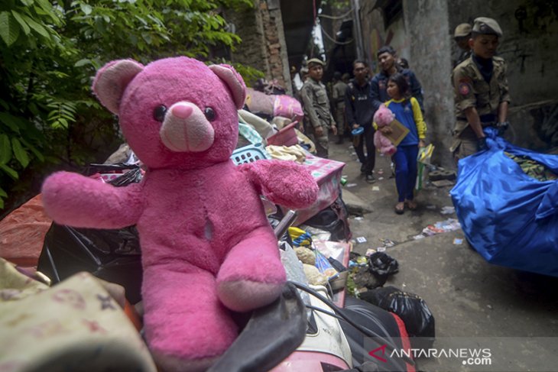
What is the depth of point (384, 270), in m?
2.742
